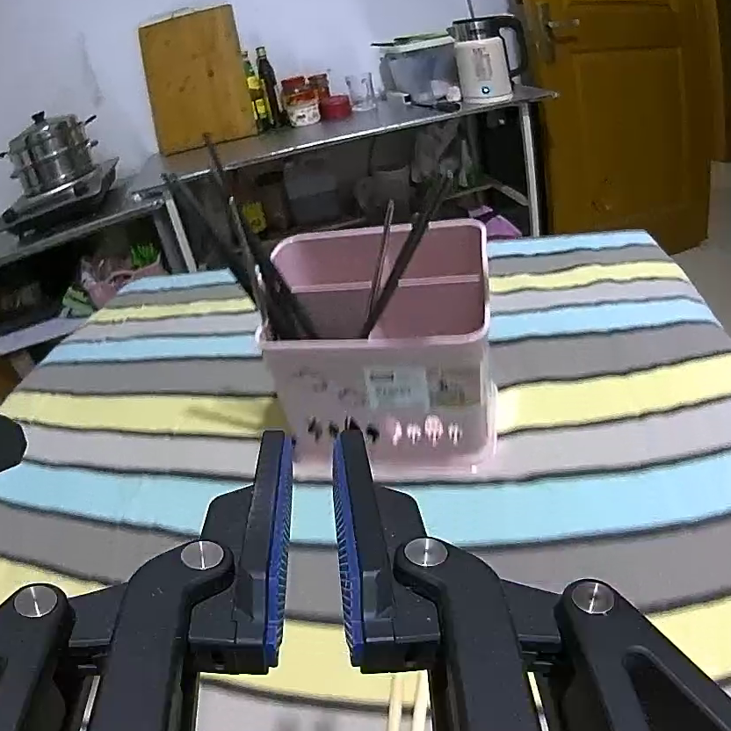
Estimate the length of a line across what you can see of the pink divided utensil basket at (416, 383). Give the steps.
True size: about 13.9 cm
Edge pixels: (261, 352), (487, 342)
Apparent size = sqrt((487 - 261)^2 + (352 - 342)^2) = 226 px
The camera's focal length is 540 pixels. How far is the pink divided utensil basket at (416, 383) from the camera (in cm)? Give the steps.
Distance from the camera = focal length * true size / apparent size = 540 * 13.9 / 226 = 33.2 cm
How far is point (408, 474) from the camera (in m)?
0.348
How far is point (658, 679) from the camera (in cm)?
4.8
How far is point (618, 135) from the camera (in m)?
1.514
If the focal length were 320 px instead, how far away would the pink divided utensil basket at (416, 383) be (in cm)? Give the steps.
Distance from the camera = focal length * true size / apparent size = 320 * 13.9 / 226 = 19.7 cm
